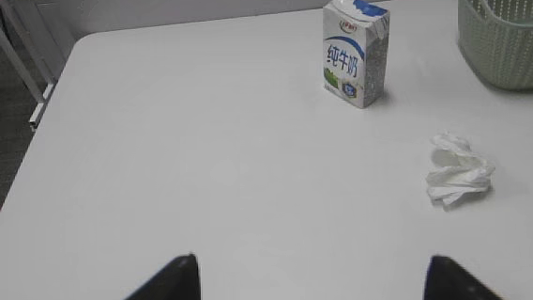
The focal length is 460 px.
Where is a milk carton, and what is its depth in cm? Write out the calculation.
Pixel: (357, 51)
Edges: (323, 50), (388, 50)
Apparent size = 388 - 323 = 65 px
Real size ≈ 6.9 cm
Depth = focal length · real size / apparent size = 460 · 6.9 / 65 = 48.8 cm
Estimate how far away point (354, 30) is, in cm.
45.3
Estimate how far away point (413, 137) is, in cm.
47.5
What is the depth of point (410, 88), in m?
0.532
